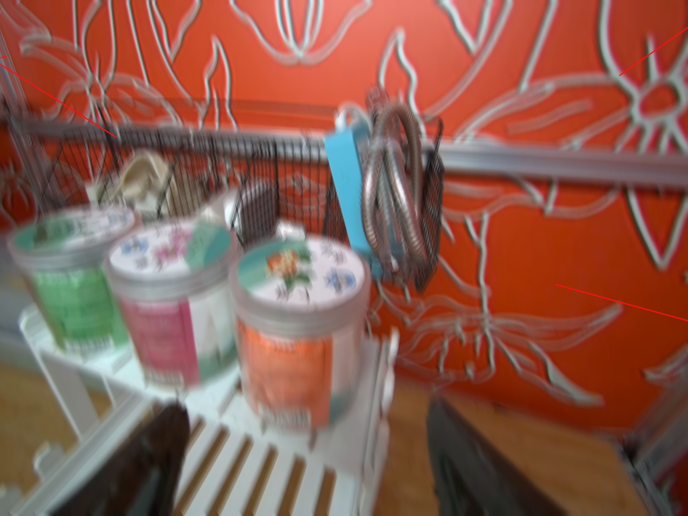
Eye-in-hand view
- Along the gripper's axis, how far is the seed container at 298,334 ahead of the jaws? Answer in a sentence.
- The forward distance from the fingertips along the tool axis to the seed container at 298,334 is 4.8 cm.
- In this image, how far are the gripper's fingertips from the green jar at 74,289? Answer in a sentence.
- From the end effector fingertips to the green jar at 74,289 it is 19.4 cm.
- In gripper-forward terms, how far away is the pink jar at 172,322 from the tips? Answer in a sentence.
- Projected onto the approach axis, the distance from the fingertips to the pink jar at 172,322 comes to 7.6 cm.
